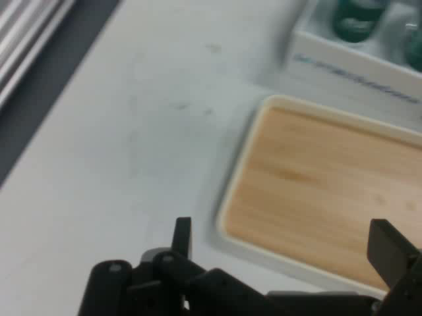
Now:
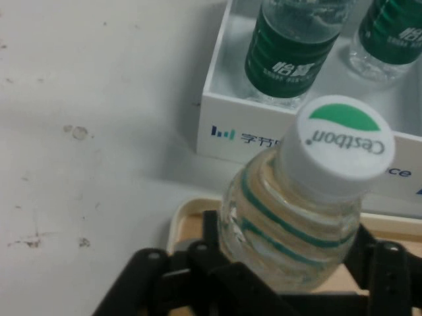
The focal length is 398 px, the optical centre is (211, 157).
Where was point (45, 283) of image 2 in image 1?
[179, 123]
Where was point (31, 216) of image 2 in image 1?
[175, 88]
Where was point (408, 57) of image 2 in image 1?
out of view
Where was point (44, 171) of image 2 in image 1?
[183, 64]
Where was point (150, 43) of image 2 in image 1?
out of view
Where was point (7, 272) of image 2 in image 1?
[160, 114]
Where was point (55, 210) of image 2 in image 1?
[187, 87]
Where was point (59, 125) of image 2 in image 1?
[193, 38]
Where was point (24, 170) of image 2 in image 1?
[172, 62]
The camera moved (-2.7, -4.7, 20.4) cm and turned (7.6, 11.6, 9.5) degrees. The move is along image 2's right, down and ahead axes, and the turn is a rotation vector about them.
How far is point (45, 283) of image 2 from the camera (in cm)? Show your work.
In image 1: (179, 123)
Lens distortion: small
Without the rotation = (179, 123) rotated by (-7.6, -11.6, -9.5) degrees = (95, 188)
Shift in y = 188 - 283 = -95 px
Pixels from centre = 188 - 157 = 31 px
Depth = (focal length * move down - pixels from centre * move ahead) / shift = (398 * (-4.7) - 31 * 20.4) / (-95) = (-1870.6 - 632.4) / (-95) = -2503 / (-95) = 26.3 cm
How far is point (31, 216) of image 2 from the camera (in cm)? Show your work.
In image 1: (175, 88)
Lens distortion: small
Without the rotation = (175, 88) rotated by (-7.6, -11.6, -9.5) degrees = (85, 154)
Shift in y = 154 - 216 = -62 px
Pixels from centre = 154 - 157 = -3 px
Depth = (focal length * move down - pixels from centre * move ahead) / shift = (398 * (-4.7) - (-3) * 20.4) / (-62) = (-1870.6 - (-61.2)) / (-62) = -1809.4 / (-62) = 29.2 cm
